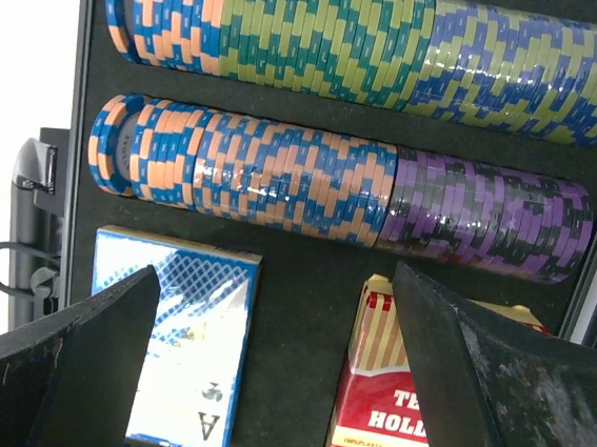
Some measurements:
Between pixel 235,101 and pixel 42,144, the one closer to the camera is pixel 235,101.
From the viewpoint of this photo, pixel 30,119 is 213 millimeters away.
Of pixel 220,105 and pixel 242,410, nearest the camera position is pixel 220,105.
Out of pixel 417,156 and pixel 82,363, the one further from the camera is pixel 417,156.
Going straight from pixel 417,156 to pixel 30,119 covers 198 millimeters.
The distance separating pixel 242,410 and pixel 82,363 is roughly 102 millimeters.
